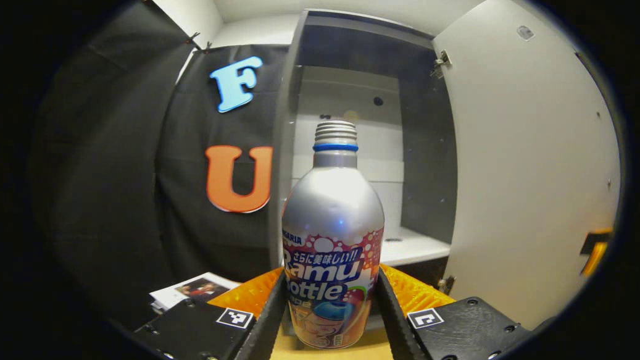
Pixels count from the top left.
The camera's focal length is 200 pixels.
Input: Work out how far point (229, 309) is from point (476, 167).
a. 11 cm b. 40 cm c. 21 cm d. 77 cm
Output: b
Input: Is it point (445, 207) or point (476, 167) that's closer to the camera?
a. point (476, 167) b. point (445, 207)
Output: a
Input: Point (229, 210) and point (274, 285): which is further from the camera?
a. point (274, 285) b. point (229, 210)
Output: b
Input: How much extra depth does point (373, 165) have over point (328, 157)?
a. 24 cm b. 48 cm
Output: b
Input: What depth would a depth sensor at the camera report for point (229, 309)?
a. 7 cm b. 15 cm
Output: a
